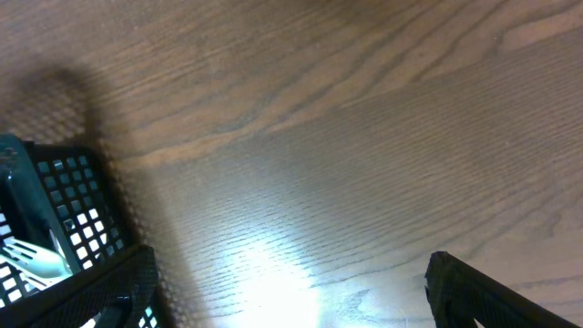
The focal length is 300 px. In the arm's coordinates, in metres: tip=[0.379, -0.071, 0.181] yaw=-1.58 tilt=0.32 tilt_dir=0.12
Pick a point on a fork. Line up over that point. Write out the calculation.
Fork: at (39, 262)
Spot straight below the gripper: (298, 177)
Gap right in the image ≈ -0.250 m
Gap up in the image ≈ -0.084 m
Image right, in the arm's axes = (cos(yaw), sin(yaw)) = (cos(-1.58), sin(-1.58)) = (-0.009, -1.000)
Image up, in the arm's axes = (-sin(yaw), cos(yaw)) = (1.000, -0.009)
Move = gap right × image right + gap up × image up = -0.250 × (-0.009, -1.000) + (-0.084) × (1.000, -0.009) = (-0.082, 0.251) m
New position = tip + move = (0.379, -0.071) + (-0.082, 0.251) = (0.297, 0.180) m
Distance to move = √((-0.082)² + 0.251²) = 0.264 m
Lined up already (within 0.02 m)? 0.264 ≥ 0.02, so no
